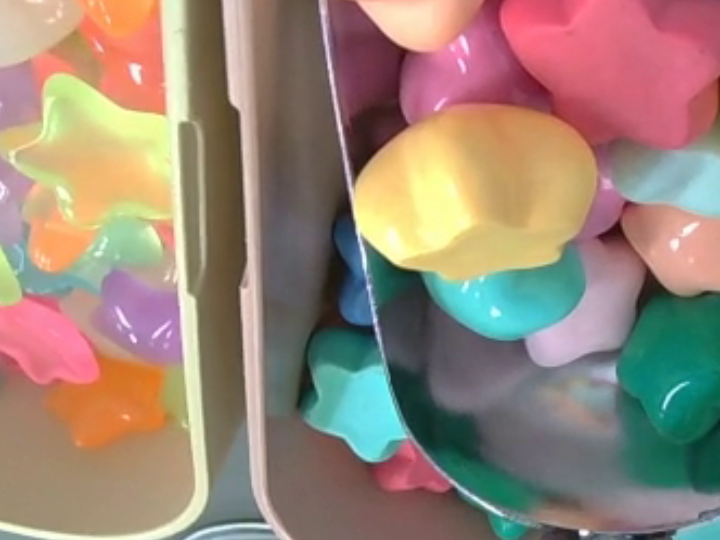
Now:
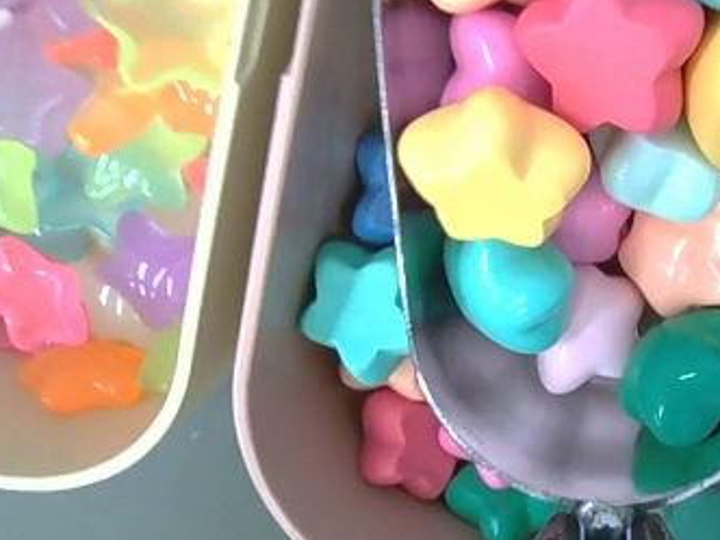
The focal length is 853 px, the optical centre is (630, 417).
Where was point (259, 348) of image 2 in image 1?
[270, 461]
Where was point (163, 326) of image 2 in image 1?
[171, 363]
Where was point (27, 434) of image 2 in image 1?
[71, 480]
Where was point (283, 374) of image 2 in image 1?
[297, 458]
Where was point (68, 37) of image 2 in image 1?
out of view
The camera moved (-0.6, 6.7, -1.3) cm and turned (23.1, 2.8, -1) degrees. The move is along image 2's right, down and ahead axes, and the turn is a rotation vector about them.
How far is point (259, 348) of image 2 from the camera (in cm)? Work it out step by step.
Same point in image 1: (270, 461)
Lens distortion: small
With the camera's turn undone = (270, 461) rotated by (-23.1, -2.8, 1) degrees = (172, 832)
Disparity in y = 832 - 348 = 484 px
Pixels from centre = 832 - 417 = 415 px
Depth = (focal length * move down - pixels from centre * move ahead) / disparity = (853 * 6.7 - 415 * (-1.3)) / 484 = (5715.1 - (-539.5)) / 484 = 6254.6 / 484 = 12.9 cm
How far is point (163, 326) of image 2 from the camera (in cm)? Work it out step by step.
Same point in image 1: (171, 363)
Lens distortion: small
With the camera's turn undone = (171, 363) rotated by (-23.1, -2.8, 1) degrees = (85, 713)
Disparity in y = 713 - 326 = 387 px
Pixels from centre = 713 - 417 = 296 px
Depth = (focal length * move down - pixels from centre * move ahead) / disparity = (853 * 6.7 - 296 * (-1.3)) / 387 = (5715.1 - (-384.8)) / 387 = 6099.9 / 387 = 15.8 cm
